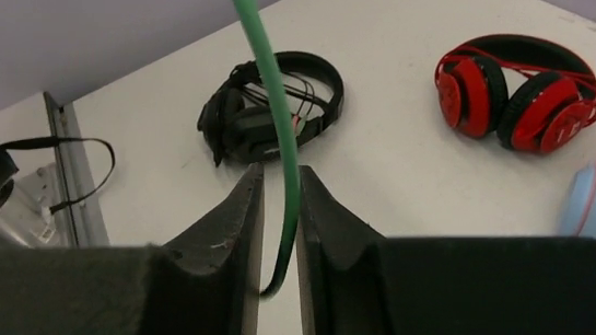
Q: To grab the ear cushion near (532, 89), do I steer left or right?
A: Right.
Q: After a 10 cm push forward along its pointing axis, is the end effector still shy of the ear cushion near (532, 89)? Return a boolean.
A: True
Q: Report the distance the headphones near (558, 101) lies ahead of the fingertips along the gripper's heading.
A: 0.192 m.
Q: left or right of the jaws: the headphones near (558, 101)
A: Right.
